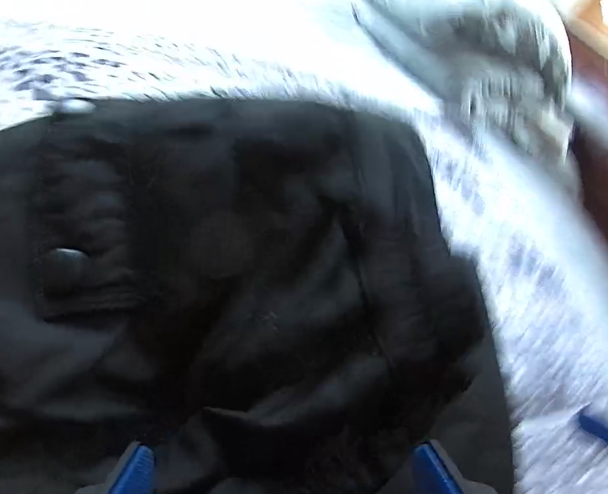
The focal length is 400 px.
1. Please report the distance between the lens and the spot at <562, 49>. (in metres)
Around 0.962 metres
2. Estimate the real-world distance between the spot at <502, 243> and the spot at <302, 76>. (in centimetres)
Around 45.3 centimetres
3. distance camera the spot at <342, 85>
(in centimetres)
Around 75.5 centimetres
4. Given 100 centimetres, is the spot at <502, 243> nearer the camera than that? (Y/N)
Y
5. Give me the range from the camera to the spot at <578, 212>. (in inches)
Around 43.1 inches
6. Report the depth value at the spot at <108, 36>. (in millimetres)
Around 510 millimetres
